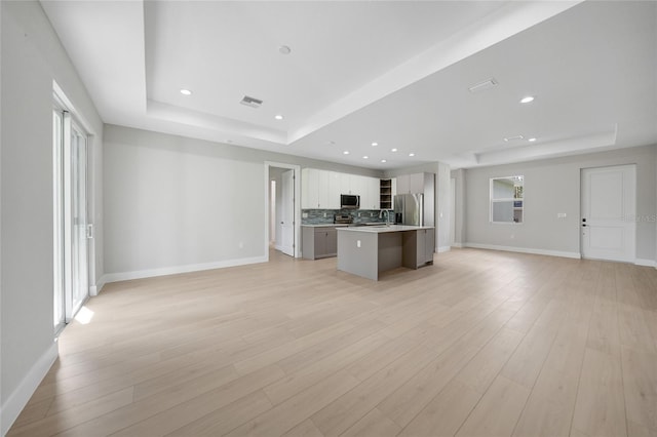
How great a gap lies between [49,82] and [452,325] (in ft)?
13.7

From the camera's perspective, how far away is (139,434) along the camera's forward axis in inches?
50.1

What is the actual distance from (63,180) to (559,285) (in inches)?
264

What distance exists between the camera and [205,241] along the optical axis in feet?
16.7

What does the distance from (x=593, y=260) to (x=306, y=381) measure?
797 centimetres

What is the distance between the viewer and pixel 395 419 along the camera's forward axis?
4.50ft

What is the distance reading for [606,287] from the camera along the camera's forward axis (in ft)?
12.4

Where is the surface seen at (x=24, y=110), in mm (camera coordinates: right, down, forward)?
(-1966, -700, 1565)

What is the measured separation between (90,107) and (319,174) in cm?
456

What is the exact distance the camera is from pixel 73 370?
1803 millimetres

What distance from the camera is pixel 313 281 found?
415 centimetres

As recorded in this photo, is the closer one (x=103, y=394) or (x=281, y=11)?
(x=103, y=394)

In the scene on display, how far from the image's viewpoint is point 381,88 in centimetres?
319

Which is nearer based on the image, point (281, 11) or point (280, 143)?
point (281, 11)

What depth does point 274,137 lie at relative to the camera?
525 cm

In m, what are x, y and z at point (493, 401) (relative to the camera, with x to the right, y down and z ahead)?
(1.02, 1.13, 1.50)

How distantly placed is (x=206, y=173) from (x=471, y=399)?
17.7 ft

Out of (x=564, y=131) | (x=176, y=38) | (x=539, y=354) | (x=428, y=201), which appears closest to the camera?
(x=539, y=354)

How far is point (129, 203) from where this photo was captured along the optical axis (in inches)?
169

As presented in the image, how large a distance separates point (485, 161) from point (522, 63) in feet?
17.9

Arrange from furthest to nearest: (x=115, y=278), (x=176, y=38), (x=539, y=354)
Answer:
(x=115, y=278)
(x=176, y=38)
(x=539, y=354)

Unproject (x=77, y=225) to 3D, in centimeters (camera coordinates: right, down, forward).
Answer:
(-321, 9, 310)

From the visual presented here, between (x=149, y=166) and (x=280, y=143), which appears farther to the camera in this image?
(x=280, y=143)
